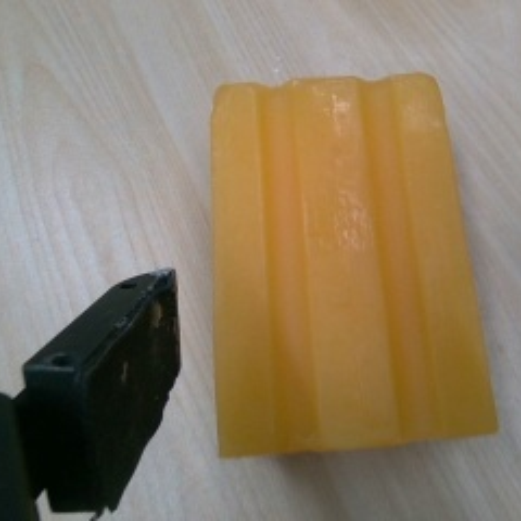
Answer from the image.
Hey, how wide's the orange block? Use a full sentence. The real width of the orange block is roughly 70 millimetres.
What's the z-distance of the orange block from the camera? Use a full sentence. The scene depth at the orange block is 125 millimetres.
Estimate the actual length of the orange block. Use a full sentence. Physically, the orange block is about 105 millimetres in length.
